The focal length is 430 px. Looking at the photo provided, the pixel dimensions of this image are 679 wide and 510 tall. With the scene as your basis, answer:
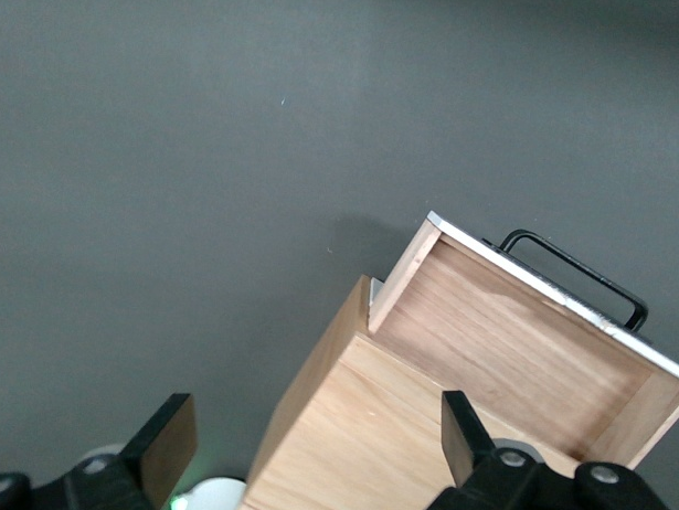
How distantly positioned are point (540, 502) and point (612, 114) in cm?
56.8

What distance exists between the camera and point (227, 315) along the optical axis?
63.1 cm

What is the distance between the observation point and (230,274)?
616 millimetres

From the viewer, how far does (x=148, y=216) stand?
0.606 meters

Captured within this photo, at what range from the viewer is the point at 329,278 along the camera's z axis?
1.983ft

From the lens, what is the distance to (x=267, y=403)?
2.166 ft

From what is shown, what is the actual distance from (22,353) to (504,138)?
78.4cm

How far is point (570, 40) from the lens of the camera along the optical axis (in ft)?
1.670

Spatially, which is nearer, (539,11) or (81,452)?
(539,11)

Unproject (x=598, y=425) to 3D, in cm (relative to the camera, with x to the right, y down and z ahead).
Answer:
(30.6, 20.2, 49.4)

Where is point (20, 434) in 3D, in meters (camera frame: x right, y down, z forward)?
(-0.531, 0.299, 0.714)

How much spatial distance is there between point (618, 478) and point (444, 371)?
40.4 cm

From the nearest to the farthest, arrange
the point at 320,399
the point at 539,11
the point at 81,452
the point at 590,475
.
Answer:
the point at 590,475 → the point at 320,399 → the point at 539,11 → the point at 81,452

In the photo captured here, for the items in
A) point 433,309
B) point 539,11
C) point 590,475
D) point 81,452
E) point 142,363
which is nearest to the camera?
point 590,475

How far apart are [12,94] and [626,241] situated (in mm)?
846

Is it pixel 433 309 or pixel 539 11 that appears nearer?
pixel 433 309

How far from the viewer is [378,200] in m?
0.573

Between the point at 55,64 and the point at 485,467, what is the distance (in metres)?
0.691

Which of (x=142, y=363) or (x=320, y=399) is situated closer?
(x=320, y=399)

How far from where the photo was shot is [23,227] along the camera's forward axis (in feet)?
2.055

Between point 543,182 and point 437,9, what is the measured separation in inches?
9.96

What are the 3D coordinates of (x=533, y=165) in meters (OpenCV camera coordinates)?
(0.250, -0.116, 0.546)

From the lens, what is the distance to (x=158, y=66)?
558mm
